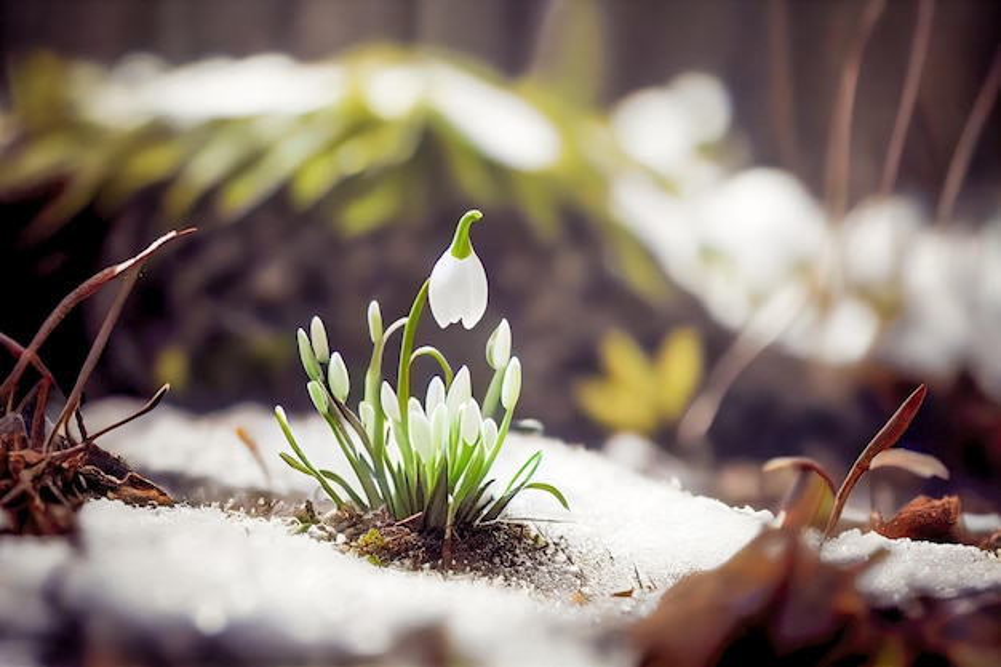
Is the bare stem at (x=968, y=133) nearer to the camera than the snowdrop flower at (x=459, y=280), or the other way round?
The snowdrop flower.
is the spot at pixel (x=568, y=405) further away than 1.1 m from cam
No.
What is the distance between the camera and the green flower stem at (x=406, y=360)?
Approx. 0.344 m.
